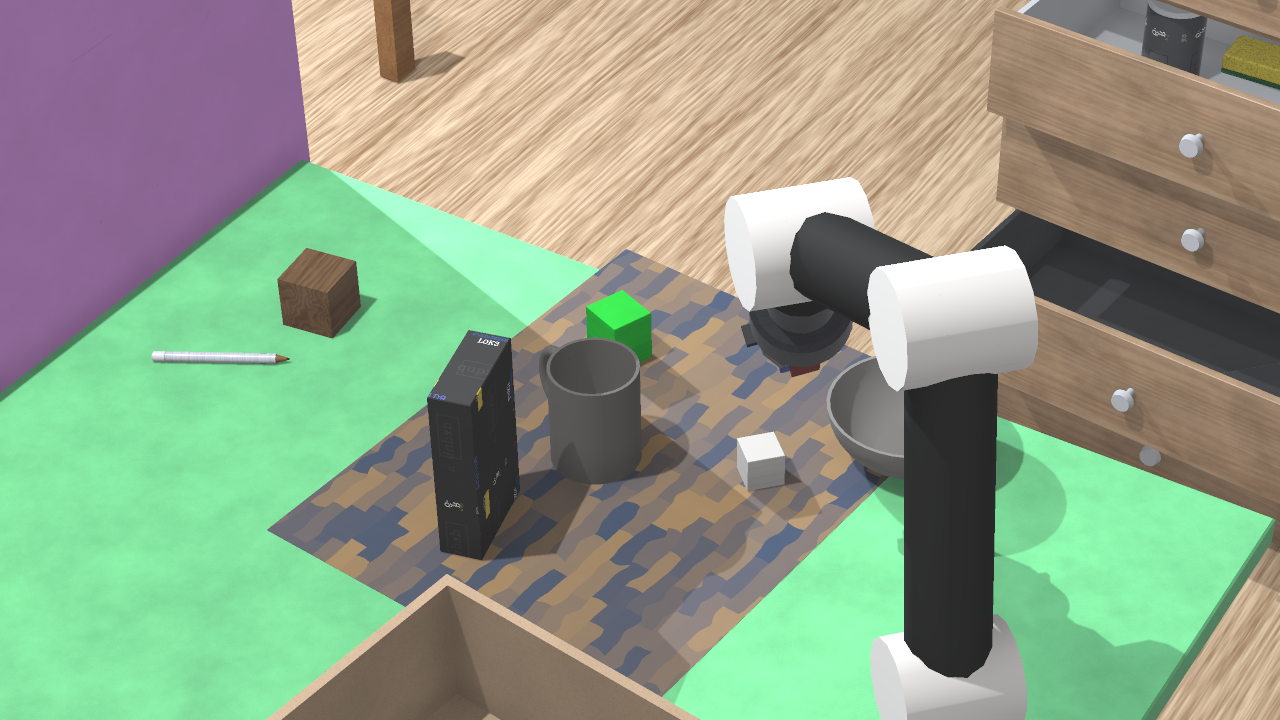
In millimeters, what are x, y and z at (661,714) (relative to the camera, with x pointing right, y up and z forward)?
(15, -255, 1847)

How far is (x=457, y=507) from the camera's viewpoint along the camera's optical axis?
83.13 inches

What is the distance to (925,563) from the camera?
5.543 feet

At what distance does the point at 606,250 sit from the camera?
148.72 inches

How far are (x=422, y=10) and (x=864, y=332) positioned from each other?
1123 mm

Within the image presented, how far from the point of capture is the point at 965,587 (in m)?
1.693

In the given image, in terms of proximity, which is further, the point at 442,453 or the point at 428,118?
the point at 428,118

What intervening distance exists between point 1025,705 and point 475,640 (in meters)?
0.444

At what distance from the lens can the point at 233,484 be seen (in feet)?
7.292

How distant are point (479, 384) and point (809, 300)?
394 mm

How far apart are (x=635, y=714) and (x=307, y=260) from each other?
2.282 feet

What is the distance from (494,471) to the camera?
6.984 ft

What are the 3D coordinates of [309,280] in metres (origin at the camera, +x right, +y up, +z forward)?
(-0.304, 0.073, 2.362)

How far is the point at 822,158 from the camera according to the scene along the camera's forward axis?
12.978 feet

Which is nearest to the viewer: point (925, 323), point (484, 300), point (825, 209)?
point (925, 323)

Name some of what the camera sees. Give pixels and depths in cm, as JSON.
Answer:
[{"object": "box", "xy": [474, 444], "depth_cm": 206.4}, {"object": "cube", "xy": [760, 461], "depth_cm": 218.6}]

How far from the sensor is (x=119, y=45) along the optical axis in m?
2.308

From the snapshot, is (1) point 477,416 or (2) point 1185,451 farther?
(2) point 1185,451
